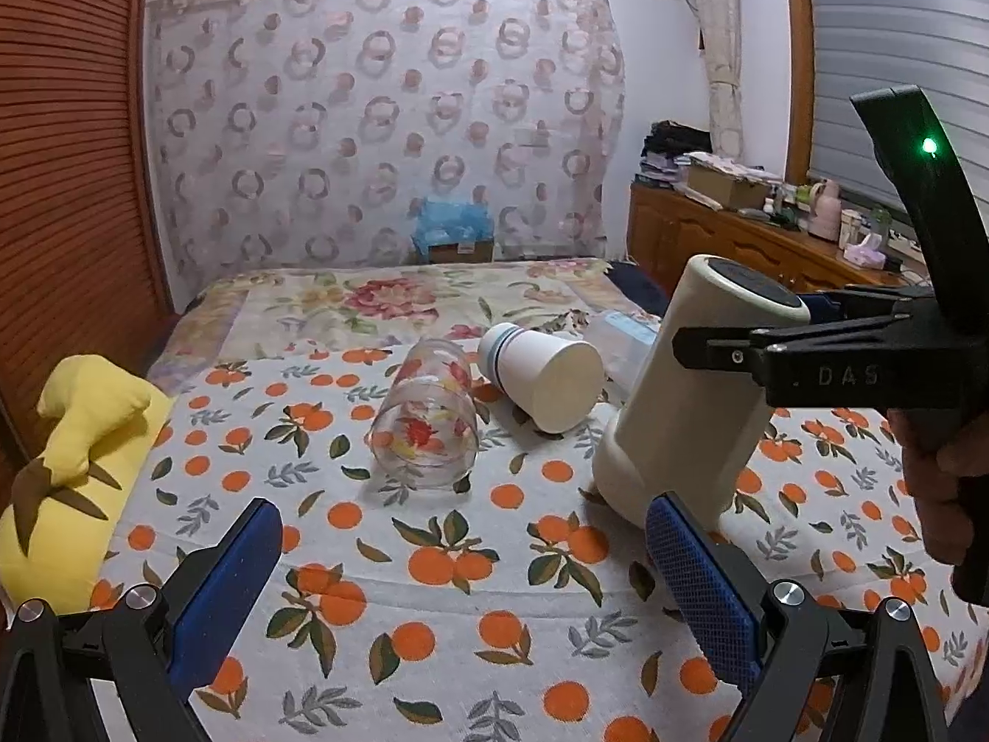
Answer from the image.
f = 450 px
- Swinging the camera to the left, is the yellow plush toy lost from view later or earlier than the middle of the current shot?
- later
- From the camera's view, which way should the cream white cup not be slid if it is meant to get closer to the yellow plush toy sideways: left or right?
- right
